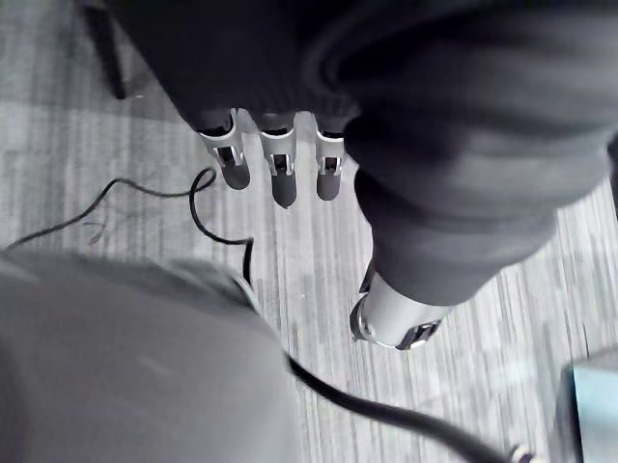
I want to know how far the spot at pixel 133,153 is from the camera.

That's 0.517 m.

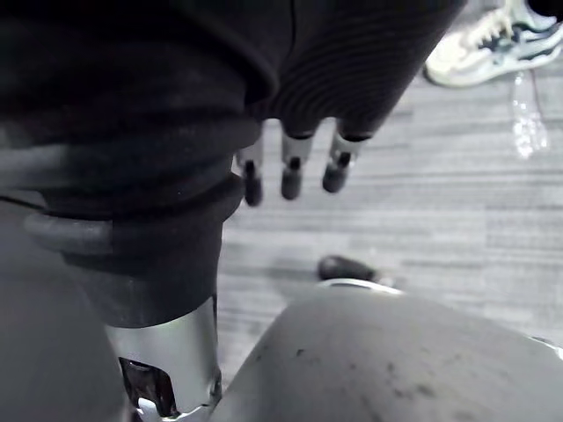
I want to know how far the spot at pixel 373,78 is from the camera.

That's 0.067 m.

